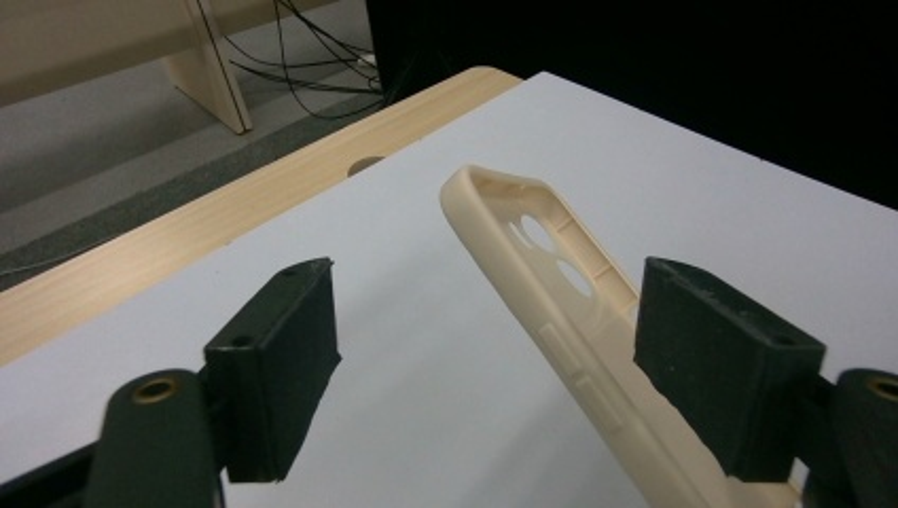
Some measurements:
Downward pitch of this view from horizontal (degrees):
48
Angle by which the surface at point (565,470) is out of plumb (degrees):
90
